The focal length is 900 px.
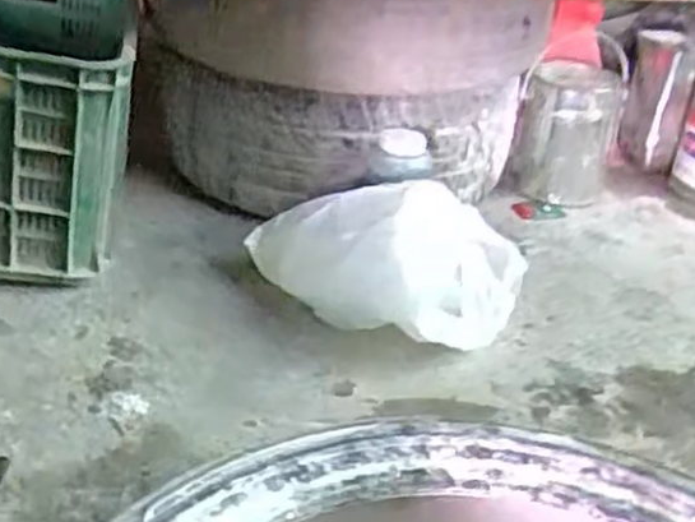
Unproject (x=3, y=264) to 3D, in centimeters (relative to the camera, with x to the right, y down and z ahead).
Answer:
(-42.6, 0.5, 111.2)

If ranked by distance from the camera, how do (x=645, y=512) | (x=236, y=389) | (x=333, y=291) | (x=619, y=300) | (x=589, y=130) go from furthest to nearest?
(x=589, y=130) → (x=619, y=300) → (x=333, y=291) → (x=236, y=389) → (x=645, y=512)

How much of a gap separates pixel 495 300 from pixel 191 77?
52.6 centimetres

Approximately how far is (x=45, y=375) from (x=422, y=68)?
23.78 inches

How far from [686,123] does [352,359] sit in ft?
2.616

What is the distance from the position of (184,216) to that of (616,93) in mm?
691

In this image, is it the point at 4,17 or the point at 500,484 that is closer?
the point at 500,484

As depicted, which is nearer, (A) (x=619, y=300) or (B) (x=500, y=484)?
(B) (x=500, y=484)

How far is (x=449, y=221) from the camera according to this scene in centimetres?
108.4

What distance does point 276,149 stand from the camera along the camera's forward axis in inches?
51.30

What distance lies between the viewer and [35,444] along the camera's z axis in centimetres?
90.7

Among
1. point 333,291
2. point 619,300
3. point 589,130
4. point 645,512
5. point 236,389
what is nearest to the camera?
point 645,512

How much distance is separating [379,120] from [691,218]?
0.565 metres

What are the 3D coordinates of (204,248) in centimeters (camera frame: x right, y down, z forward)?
(-20.7, -1.9, 130.3)

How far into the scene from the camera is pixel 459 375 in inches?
41.79

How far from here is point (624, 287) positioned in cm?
127.2

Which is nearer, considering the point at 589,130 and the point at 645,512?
the point at 645,512

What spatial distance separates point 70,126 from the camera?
40.27 inches

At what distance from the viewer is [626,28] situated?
1.884 meters

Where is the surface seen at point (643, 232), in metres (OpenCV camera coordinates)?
(0.459, -0.044, 1.411)

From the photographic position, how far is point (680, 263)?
1.343 m

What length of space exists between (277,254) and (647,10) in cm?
111.1

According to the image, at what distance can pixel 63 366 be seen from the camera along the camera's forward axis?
1.023 metres
